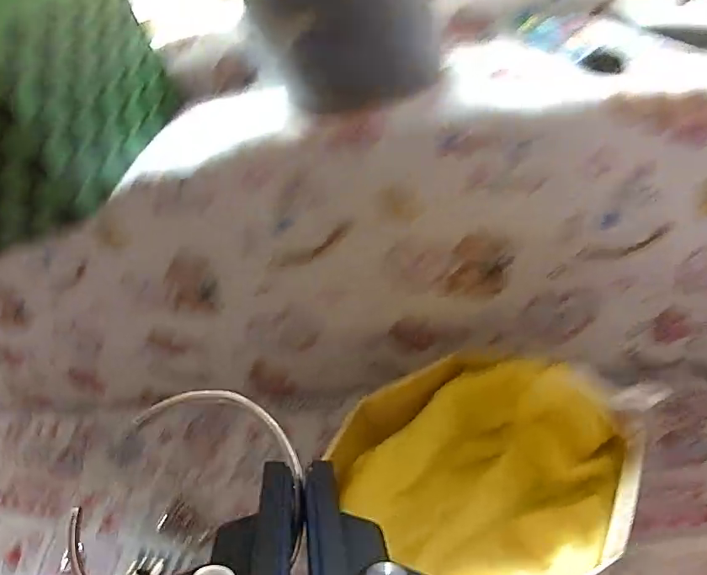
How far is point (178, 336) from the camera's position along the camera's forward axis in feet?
0.876

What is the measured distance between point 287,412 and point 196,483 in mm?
63

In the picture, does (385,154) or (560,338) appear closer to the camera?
(385,154)

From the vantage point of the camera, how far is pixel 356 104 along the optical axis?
19.6 centimetres

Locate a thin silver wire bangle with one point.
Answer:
[208,397]

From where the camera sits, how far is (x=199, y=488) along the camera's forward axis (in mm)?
247

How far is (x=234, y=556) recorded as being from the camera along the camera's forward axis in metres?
0.080

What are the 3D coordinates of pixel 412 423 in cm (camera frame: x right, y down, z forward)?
(2.6, 5.8, 21.7)

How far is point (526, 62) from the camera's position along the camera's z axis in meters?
0.196

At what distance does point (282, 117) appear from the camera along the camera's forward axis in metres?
0.210

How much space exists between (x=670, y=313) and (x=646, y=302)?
0.017 m

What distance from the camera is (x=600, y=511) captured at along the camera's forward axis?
0.505ft

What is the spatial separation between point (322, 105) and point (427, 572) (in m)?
0.183

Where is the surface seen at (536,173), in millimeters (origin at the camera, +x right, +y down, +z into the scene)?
(67, -42, 178)

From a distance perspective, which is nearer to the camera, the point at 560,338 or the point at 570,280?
the point at 570,280

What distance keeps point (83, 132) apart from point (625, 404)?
0.809ft

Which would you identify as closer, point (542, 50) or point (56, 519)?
point (542, 50)

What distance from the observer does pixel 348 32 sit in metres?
0.179
